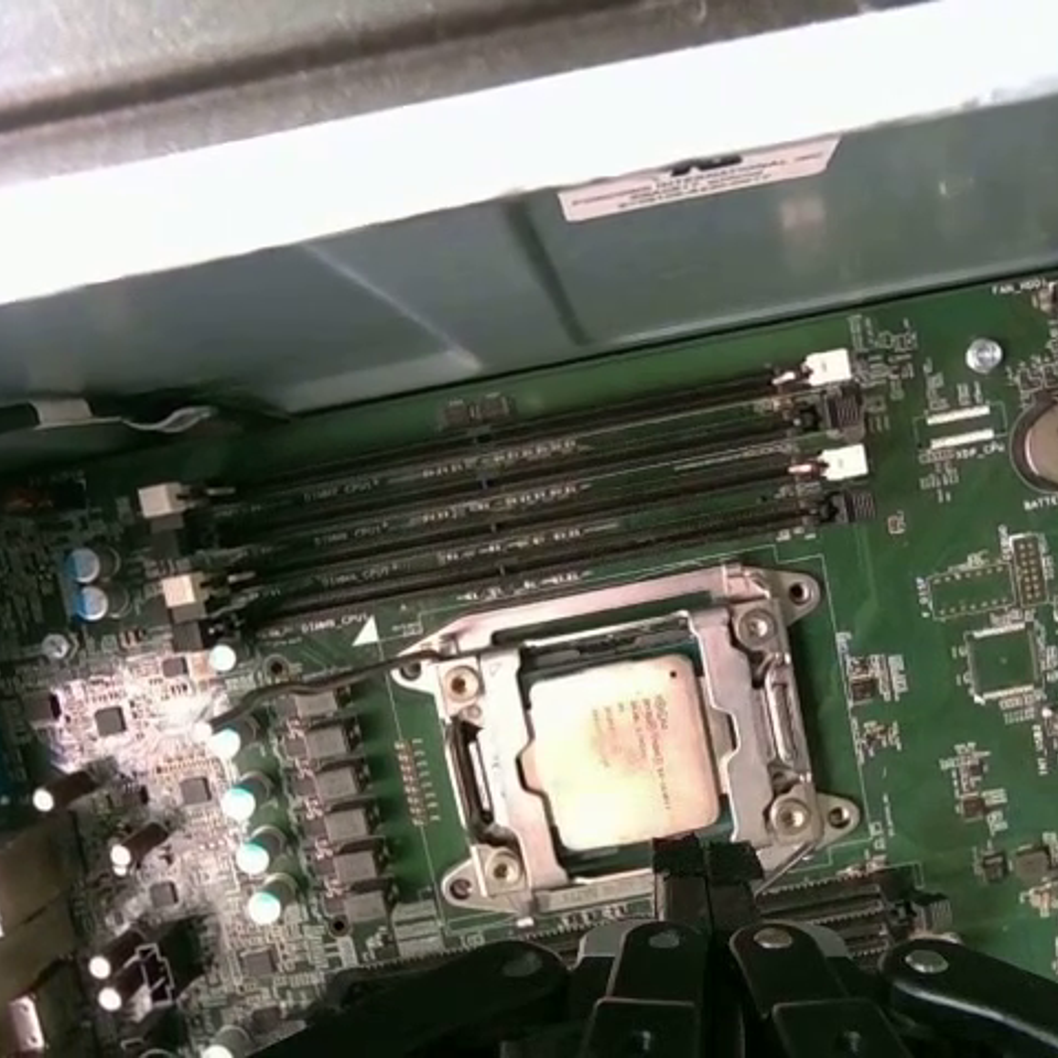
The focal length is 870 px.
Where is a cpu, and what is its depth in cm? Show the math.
Position in the image: (624, 752)
Edge pixels: (523, 773), (709, 736)
Size in pixels = sqrt((709 - 523)^2 + (773 - 736)^2) = 190 px
Actual size: about 4.4 cm
Distance from the camera = focal length * actual size / size in pixels = 870 * 4.4 / 190 = 20.1 cm
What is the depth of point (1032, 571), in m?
0.207
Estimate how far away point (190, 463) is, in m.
0.203
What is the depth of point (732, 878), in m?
0.134
